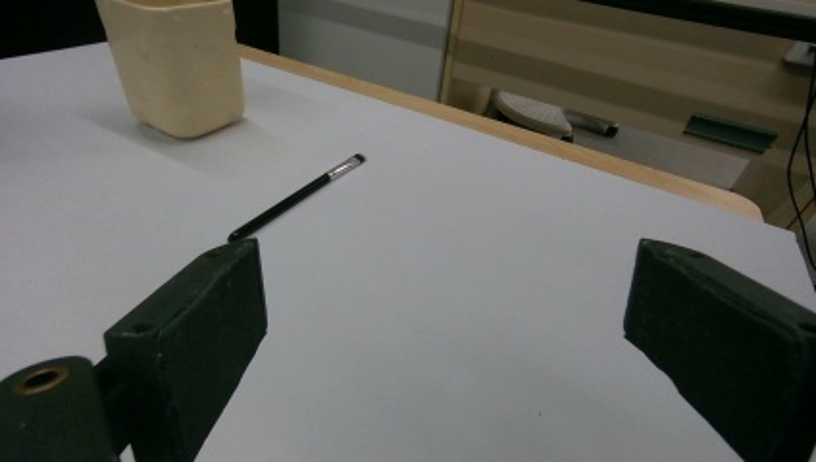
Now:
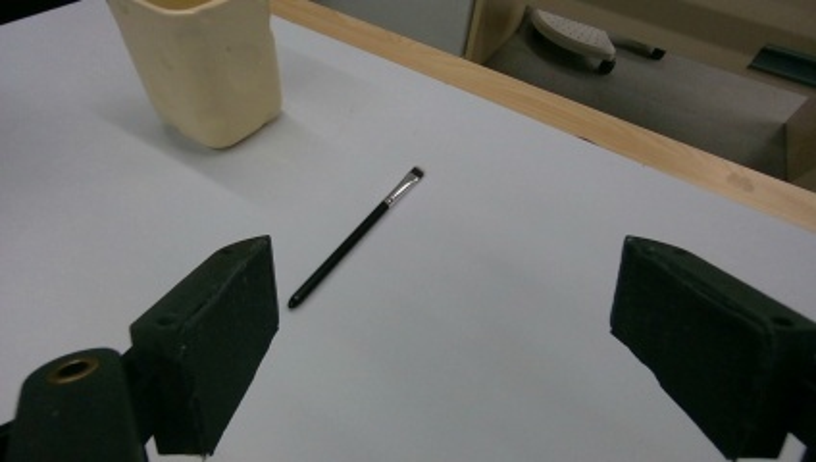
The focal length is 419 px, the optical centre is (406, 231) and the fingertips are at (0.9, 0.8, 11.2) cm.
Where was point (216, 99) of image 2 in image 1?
[183, 88]
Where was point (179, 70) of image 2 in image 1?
[153, 60]
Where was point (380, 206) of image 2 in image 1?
[322, 177]
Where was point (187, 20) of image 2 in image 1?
[162, 15]
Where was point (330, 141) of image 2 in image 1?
[284, 137]
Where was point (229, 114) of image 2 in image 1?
[194, 105]
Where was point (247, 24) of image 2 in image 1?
[214, 28]
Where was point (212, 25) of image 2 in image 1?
[183, 23]
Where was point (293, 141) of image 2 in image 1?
[252, 137]
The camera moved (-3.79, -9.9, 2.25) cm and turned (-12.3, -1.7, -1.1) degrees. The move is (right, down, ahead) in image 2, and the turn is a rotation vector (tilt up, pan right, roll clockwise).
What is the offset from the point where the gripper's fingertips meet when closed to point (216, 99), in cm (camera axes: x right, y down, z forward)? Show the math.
In image 1: (183, 88)
Lens distortion: small
With the camera's turn undone = (183, 88) rotated by (12.3, 1.7, 1.1) degrees = (180, -24)
Disparity in y = -24 - 99 = -123 px
Pixels from centre = -24 - 231 = -255 px
Depth = (focal length * move down - pixels from centre * move ahead) / disparity = (419 * (-9.9) - (-255) * 2.25) / (-123) = (-4148.1 - (-573.75)) / (-123) = -3574.35 / (-123) = 29.1 cm
Right of the camera ≈ -13.3 cm
Down from the camera ≈ -9.3 cm
From the fingertips = (right, down, depth) - fingertips = (-13.3, -9.3, 29.1) - (0.9, 0.8, 11.2) = (-14.2, -10.1, 17.9) cm
Is that point where the fingertips would close? no
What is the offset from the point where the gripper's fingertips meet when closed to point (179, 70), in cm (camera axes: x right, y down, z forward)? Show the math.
In image 1: (153, 60)
Lens distortion: small
With the camera's turn undone = (153, 60) rotated by (12.3, 1.7, 1.1) degrees = (145, -58)
Disparity in y = -58 - 70 = -128 px
Pixels from centre = -58 - 231 = -289 px
Depth = (focal length * move down - pixels from centre * move ahead) / disparity = (419 * (-9.9) - (-289) * 2.25) / (-128) = (-4148.1 - (-650.25)) / (-128) = -3497.85 / (-128) = 27.3 cm
Right of the camera ≈ -14.9 cm
Down from the camera ≈ -10.6 cm
From the fingertips = (right, down, depth) - fingertips = (-14.9, -10.6, 27.3) - (0.9, 0.8, 11.2) = (-15.8, -11.4, 16.1) cm
Is that point where the fingertips would close? no
